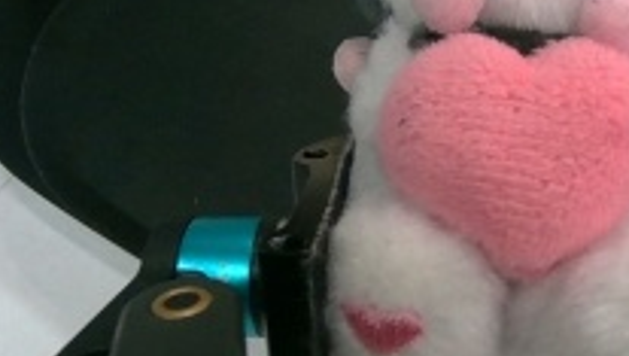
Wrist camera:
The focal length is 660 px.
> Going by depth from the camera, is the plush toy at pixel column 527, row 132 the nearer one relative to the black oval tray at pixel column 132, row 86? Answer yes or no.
Yes.
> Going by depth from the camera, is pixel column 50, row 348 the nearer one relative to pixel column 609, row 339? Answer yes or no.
No.
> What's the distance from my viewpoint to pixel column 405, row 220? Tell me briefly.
Maybe 7.6 cm.
